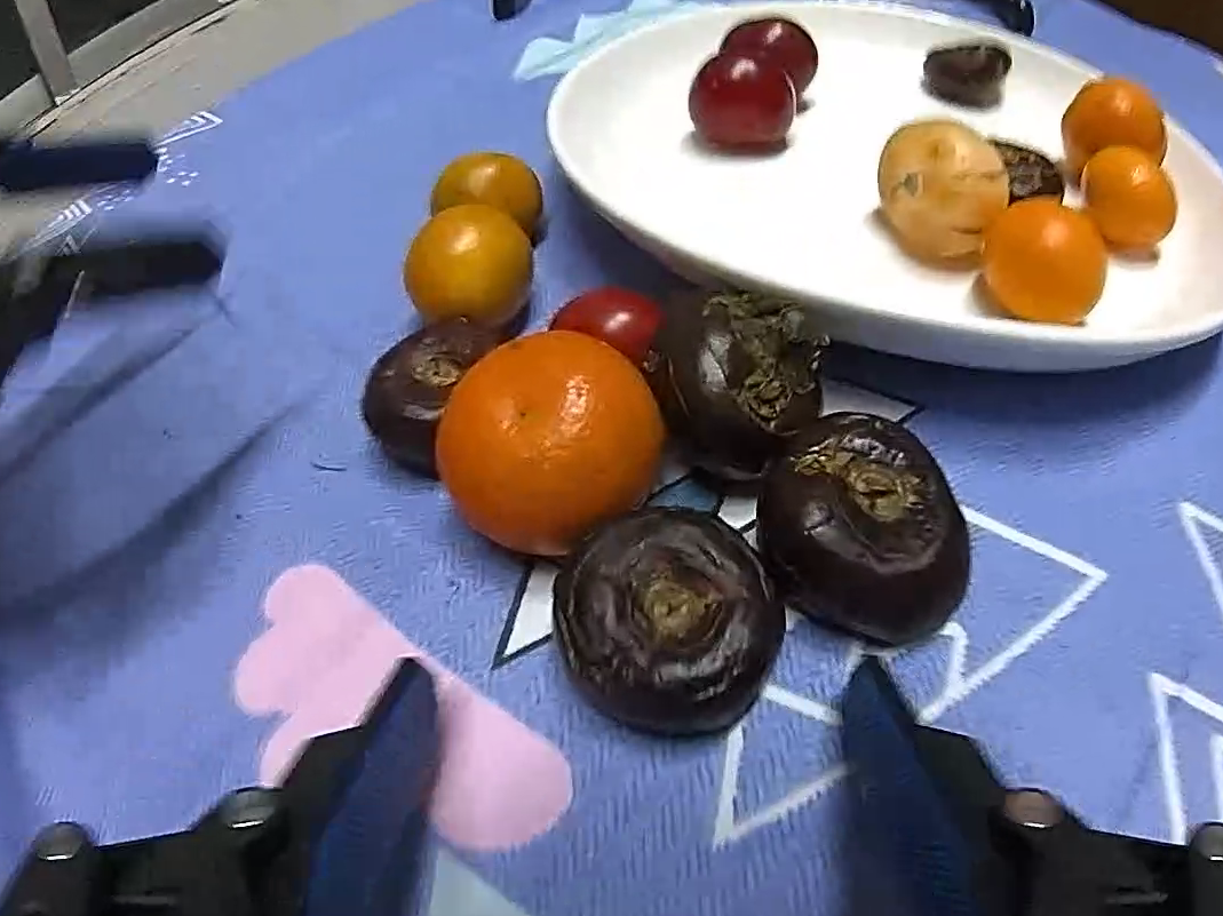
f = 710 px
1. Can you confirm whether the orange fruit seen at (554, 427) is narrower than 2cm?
no
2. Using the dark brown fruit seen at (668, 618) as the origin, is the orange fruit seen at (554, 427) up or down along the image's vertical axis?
up
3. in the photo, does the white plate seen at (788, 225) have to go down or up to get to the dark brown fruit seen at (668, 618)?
down
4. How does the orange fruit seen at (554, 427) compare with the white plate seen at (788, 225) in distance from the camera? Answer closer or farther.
closer
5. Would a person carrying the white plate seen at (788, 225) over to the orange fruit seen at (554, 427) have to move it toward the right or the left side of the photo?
left
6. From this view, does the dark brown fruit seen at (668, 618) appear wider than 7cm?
no
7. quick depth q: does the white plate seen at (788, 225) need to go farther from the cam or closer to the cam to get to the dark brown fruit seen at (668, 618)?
closer
